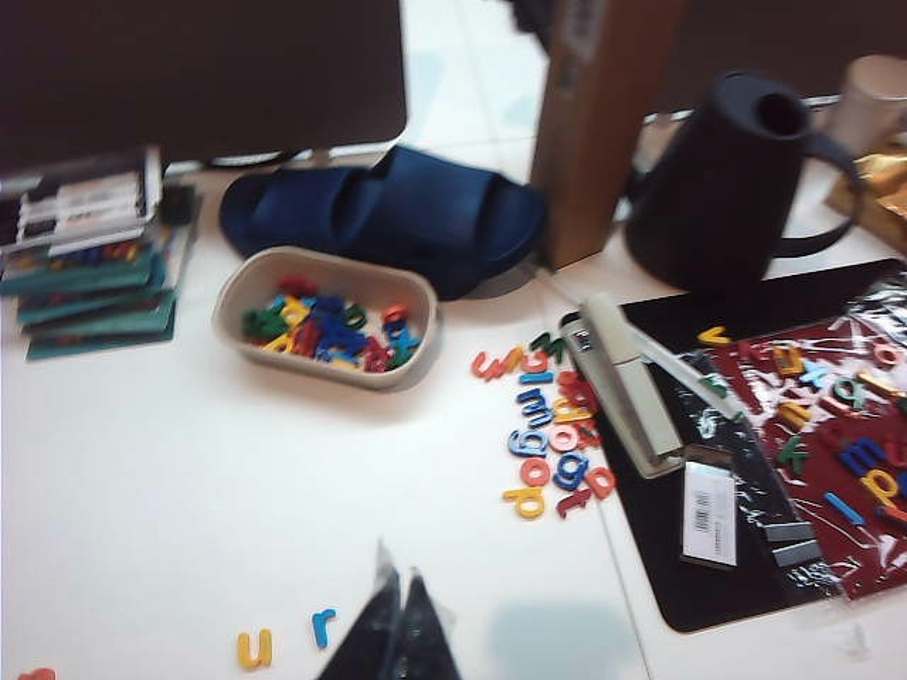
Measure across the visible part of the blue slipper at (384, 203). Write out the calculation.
Physical size ~ 10.4 cm
Edges: (372, 261), (397, 146)
Size in pixels = sqrt((397 - 372)**2 + (261 - 146)**2) = 118 px
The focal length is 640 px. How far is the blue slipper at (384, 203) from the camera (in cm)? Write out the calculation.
Distance from the camera = focal length * physical size / size in pixels = 640 * 10.4 / 118 = 56.4 cm
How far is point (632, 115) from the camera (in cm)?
52.1
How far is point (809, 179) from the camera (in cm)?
73.4
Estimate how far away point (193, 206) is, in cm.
68.3
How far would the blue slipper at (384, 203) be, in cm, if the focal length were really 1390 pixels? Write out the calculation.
Distance from the camera = focal length * physical size / size in pixels = 1390 * 10.4 / 118 = 122.5 cm
